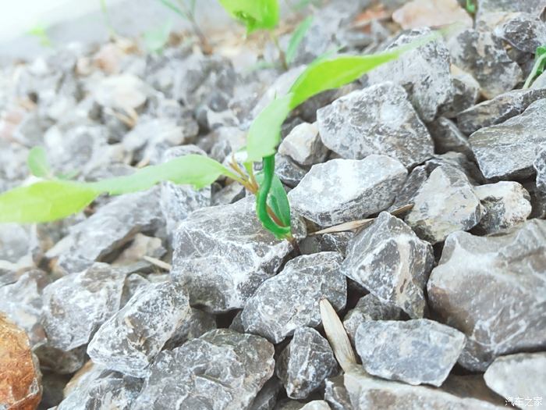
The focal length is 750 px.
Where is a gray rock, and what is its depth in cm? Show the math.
Location: (225, 254)
Edges: (187, 289), (260, 225)
Span in the image = sqrt((260 - 187)**2 + (289 - 225)**2) = 97 px
Physical span ~ 3.6 cm
Distance from the camera = focal length * physical span / span in the image = 750 * 3.6 / 97 = 27.8 cm
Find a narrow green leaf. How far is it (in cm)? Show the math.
Location: (343, 70)
Edges: (290, 90), (438, 34)
Span in the image = sqrt((438 - 290)**2 + (90 - 34)**2) = 158 px
Physical span ~ 4.7 cm
Distance from the camera = focal length * physical span / span in the image = 750 * 4.7 / 158 = 22.3 cm
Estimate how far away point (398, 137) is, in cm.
28.1
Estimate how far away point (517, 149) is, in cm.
26.8
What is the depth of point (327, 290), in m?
0.26
